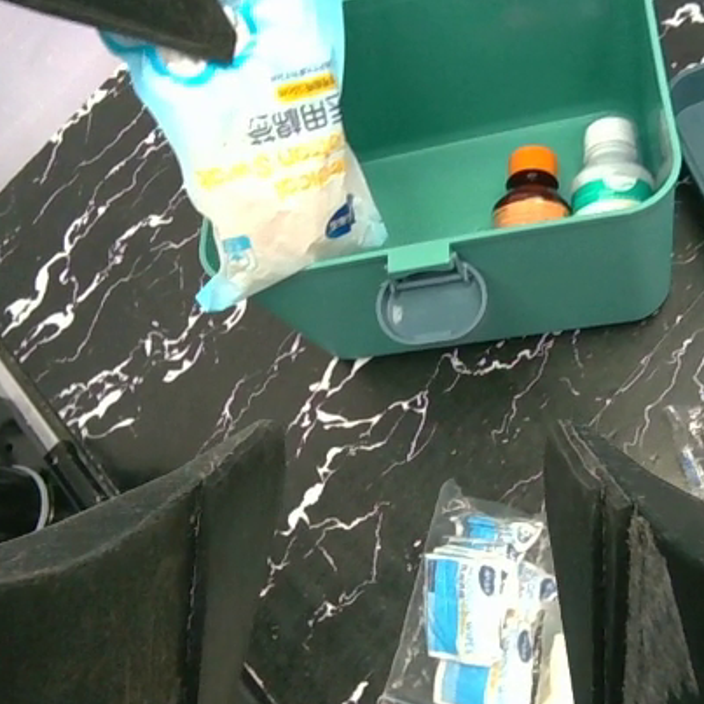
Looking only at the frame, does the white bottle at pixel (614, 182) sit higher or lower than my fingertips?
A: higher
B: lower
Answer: A
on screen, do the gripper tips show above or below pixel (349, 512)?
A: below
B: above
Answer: B
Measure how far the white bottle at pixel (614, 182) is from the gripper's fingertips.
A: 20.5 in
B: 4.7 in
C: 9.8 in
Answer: C
